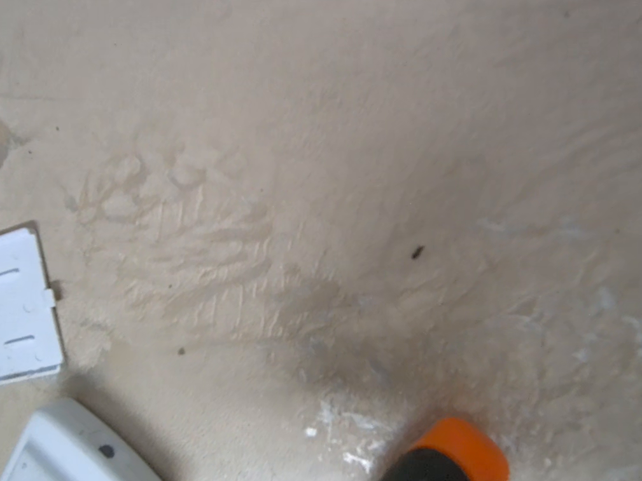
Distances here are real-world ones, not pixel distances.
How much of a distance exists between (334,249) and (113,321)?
3.14 inches

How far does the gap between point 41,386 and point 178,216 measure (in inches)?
3.20

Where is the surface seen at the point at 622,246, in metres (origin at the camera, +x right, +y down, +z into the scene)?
(0.073, 0.002, 0.108)

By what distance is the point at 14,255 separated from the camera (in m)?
0.150

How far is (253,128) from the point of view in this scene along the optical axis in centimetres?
13.1

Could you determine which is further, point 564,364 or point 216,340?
point 216,340

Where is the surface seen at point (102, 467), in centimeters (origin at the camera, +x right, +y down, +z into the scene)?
(-6.8, 6.6, 12.5)

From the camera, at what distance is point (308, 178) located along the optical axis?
127mm

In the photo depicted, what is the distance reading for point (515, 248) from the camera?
11.3cm

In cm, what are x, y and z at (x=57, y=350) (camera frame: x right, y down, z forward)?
(-9.3, 3.6, 14.5)

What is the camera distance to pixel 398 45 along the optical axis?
0.122m

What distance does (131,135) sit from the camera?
0.141 metres

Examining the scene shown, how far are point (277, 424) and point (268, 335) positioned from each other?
0.085ft

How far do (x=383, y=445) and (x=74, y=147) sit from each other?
0.441 feet

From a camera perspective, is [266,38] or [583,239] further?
[266,38]

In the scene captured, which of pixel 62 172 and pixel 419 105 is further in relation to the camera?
pixel 62 172

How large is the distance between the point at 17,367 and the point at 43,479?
0.137ft

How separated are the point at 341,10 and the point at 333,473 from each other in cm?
12.4

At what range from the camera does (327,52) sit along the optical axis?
126 millimetres

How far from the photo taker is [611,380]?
10.7 centimetres

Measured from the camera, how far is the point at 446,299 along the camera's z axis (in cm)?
11.7
